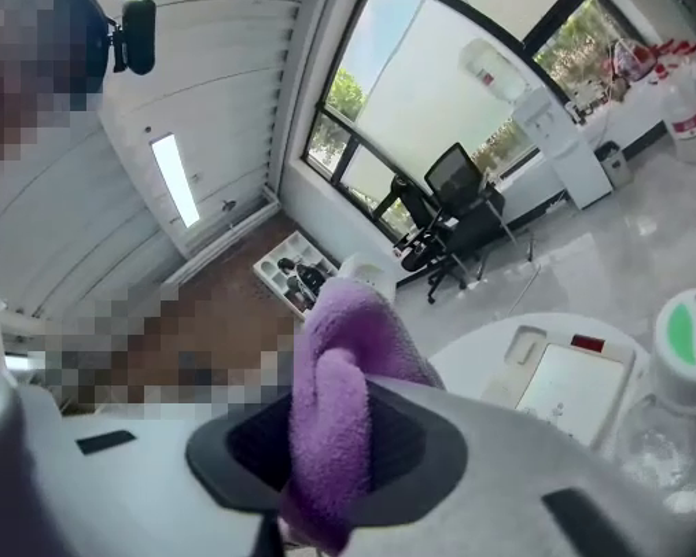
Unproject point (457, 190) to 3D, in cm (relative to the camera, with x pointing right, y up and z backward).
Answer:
(95.7, 75.2, -161.2)

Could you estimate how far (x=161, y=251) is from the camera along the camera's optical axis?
230.9 cm

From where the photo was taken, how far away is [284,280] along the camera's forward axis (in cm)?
331.5

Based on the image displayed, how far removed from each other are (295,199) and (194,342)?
115.77 inches

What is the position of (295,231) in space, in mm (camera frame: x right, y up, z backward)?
(-962, 882, -3702)

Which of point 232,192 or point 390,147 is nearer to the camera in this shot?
point 390,147

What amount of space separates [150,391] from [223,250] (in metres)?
2.628

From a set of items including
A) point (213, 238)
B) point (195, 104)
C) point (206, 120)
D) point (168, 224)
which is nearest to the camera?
point (195, 104)

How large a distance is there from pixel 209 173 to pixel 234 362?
9.075 ft

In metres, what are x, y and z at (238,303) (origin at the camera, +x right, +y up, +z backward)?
(-1.789, -0.427, -3.106)

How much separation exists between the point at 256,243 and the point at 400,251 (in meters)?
2.494

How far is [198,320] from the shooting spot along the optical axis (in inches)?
109.62

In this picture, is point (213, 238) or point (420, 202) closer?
point (420, 202)

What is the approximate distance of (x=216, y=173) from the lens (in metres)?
2.208

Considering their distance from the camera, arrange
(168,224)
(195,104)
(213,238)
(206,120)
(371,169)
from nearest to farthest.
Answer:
1. (195,104)
2. (206,120)
3. (168,224)
4. (371,169)
5. (213,238)

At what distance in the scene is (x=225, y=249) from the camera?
3.184 metres

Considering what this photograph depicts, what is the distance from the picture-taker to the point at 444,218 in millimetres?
2282

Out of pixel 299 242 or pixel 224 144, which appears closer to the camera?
pixel 224 144

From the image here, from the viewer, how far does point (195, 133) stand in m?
1.504

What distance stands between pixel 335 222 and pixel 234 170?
1732 millimetres

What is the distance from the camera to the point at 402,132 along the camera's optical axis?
2.041 m

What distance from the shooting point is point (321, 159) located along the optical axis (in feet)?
9.726

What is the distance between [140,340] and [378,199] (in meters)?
4.354
